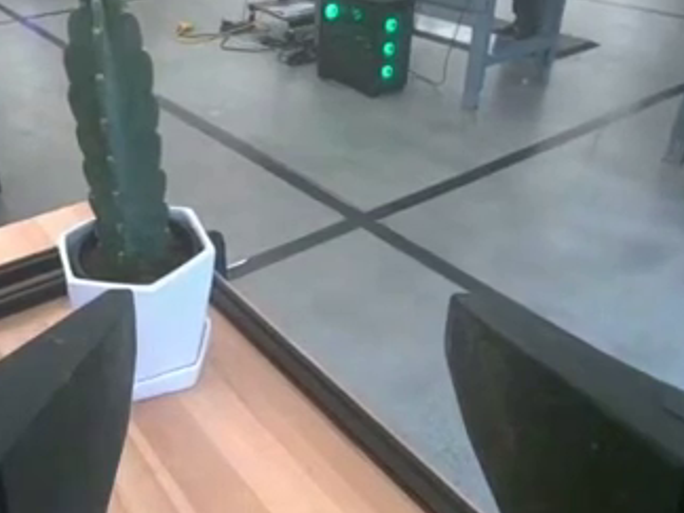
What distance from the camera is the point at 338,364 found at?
6.228 ft

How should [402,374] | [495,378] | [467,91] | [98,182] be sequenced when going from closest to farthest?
1. [495,378]
2. [98,182]
3. [402,374]
4. [467,91]

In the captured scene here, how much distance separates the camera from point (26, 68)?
371.8 centimetres

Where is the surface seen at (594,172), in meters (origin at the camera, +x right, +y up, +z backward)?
(0.999, 0.348, -2.970)

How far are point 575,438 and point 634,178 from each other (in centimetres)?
309.7

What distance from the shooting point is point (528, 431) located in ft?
0.28

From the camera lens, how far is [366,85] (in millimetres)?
3645

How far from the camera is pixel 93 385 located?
8.5 cm

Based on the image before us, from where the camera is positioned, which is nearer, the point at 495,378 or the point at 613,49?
the point at 495,378

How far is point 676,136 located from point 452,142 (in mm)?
906

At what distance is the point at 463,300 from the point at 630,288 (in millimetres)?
2345

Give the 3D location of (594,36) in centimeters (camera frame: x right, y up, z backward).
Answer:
(153.8, 137.2, -451.0)

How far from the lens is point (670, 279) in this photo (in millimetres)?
2349

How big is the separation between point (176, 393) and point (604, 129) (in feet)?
10.22

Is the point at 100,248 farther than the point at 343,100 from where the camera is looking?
No

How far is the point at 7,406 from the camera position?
0.216ft

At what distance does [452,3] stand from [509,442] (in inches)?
139.98

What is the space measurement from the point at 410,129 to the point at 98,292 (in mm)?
2859

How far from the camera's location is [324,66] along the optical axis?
148.11 inches

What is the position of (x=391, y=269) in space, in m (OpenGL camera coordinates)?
(0.150, -0.038, -2.295)

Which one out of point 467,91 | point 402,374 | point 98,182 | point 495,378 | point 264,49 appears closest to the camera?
point 495,378

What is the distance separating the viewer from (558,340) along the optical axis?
0.299 feet

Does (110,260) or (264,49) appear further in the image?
(264,49)
